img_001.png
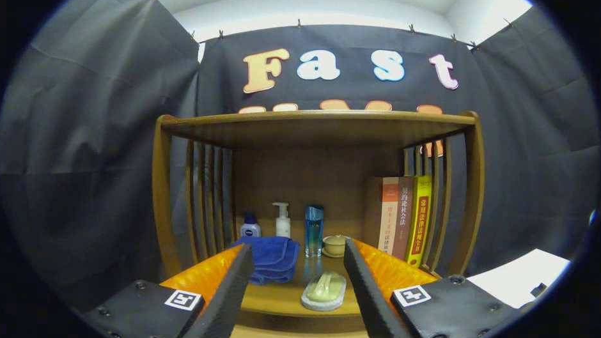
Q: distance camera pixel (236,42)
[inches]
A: 42.9 in.
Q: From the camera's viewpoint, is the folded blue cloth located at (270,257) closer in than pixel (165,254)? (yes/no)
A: No.
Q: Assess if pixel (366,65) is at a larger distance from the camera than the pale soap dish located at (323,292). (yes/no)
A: Yes.
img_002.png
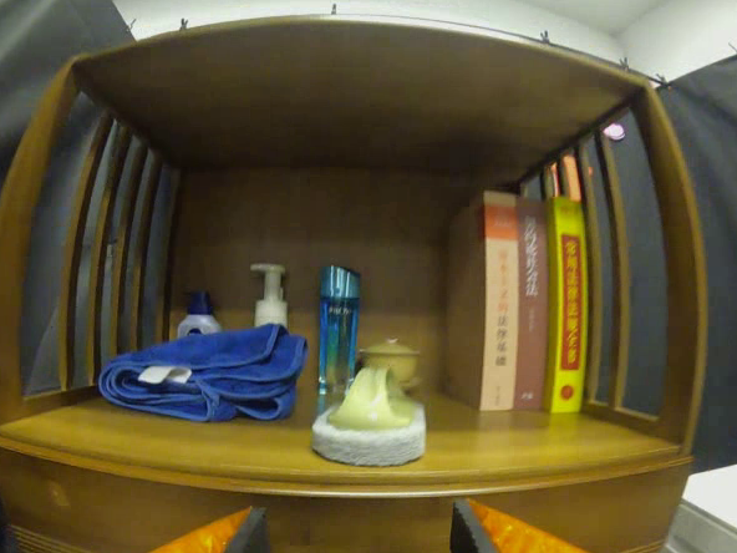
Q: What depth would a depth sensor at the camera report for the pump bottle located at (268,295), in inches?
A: 22.1 in.
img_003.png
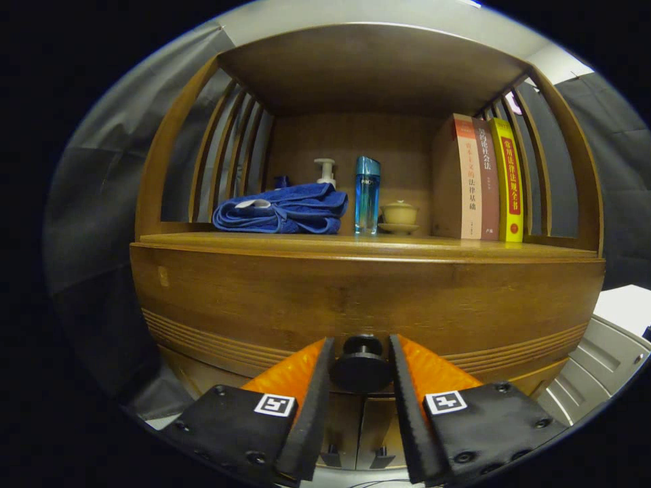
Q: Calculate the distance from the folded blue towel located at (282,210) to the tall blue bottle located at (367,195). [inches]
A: 9.5 in.
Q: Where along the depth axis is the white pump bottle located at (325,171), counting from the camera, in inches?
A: 19.3 in.
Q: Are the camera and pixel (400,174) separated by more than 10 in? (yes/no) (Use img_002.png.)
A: Yes.
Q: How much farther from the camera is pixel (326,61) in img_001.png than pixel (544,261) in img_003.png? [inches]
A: 34.8 in.
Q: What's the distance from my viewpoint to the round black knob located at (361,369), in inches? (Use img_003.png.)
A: 4.3 in.
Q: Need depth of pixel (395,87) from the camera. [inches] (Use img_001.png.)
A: 37.3 in.
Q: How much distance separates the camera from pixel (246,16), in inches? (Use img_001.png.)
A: 43.9 in.
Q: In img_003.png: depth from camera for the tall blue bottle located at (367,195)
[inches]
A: 18.0 in.
